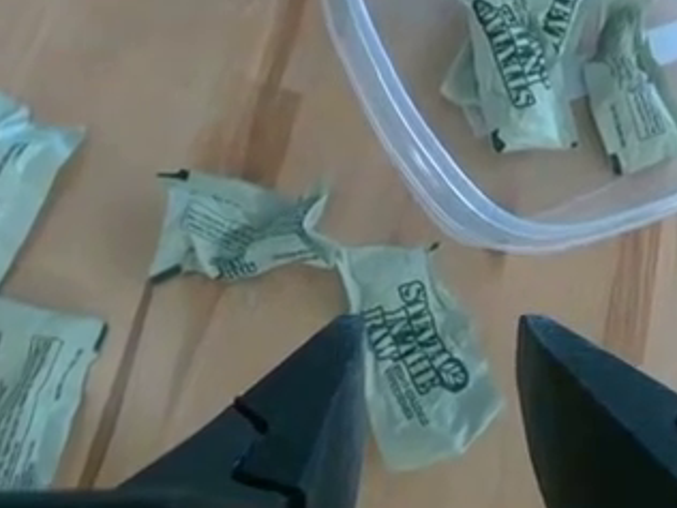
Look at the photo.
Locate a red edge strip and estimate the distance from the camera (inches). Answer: I can't see the red edge strip here.
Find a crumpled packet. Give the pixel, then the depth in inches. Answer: (418,367), 6.7 in
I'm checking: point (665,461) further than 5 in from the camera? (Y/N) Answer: N.
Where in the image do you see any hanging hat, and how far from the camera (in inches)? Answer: I don't see the hanging hat anywhere in the frame.
